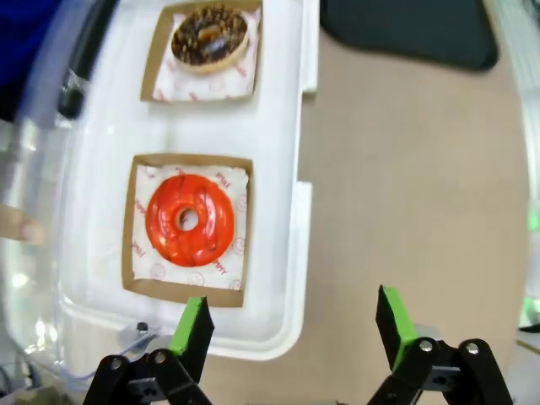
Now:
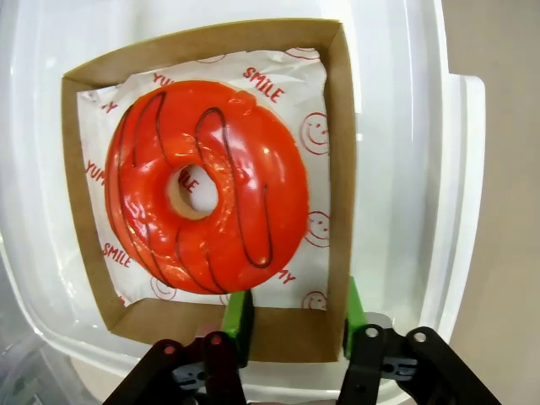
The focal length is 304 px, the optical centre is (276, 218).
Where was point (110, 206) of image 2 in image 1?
[149, 219]
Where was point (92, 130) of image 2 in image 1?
[141, 185]
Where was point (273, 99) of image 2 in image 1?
[227, 187]
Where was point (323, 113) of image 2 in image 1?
[245, 195]
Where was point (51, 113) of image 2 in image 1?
[111, 170]
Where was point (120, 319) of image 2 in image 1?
[131, 285]
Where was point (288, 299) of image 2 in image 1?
[223, 283]
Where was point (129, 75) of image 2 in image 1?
[164, 164]
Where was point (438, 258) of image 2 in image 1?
[290, 259]
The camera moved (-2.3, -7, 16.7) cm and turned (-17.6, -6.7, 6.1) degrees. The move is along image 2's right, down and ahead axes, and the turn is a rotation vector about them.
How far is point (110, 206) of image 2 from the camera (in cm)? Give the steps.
Same point in image 1: (149, 219)
Lens distortion: too large to triangulate
Depth ≈ 12.1 cm
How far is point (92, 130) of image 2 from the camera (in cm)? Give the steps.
Same point in image 1: (141, 185)
Lens distortion: too large to triangulate
Depth ≈ 13.5 cm
